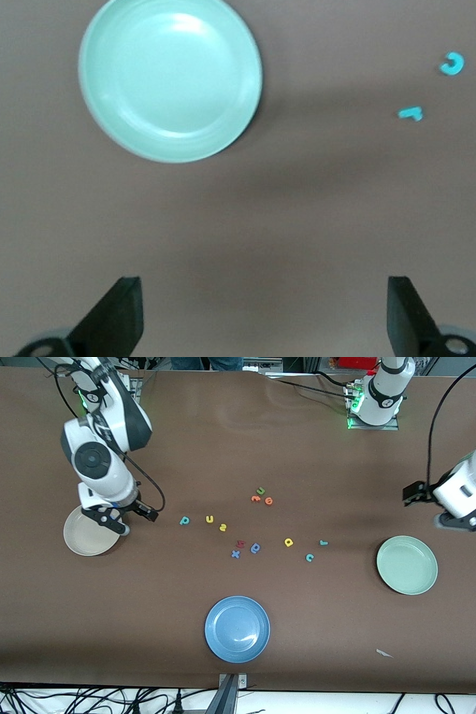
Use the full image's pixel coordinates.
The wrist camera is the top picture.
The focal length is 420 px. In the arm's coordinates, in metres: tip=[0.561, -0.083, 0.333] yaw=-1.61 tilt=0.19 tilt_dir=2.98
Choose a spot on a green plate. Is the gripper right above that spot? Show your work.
Green plate: at (170, 71)
Where the gripper would land: (289, 103)
Offset right in the image ≈ -0.135 m
Offset up in the image ≈ 0.041 m
Image right, in the arm's axes = (cos(yaw), sin(yaw)) = (cos(-1.61), sin(-1.61)) = (-0.039, -0.999)
Image up, in the arm's axes = (-sin(yaw), cos(yaw)) = (0.999, -0.039)
Move = offset right · image right + offset up · image up = -0.135 · (-0.039, -0.999) + 0.041 · (0.999, -0.039) = (0.046, 0.133) m
Target = tip + move = (0.561, -0.083) + (0.046, 0.133) = (0.607, 0.050) m
Length of the move = √(0.046² + 0.133²) = 0.141 m
Lined up (within 0.02 m)? 0.141 ≥ 0.02, so no
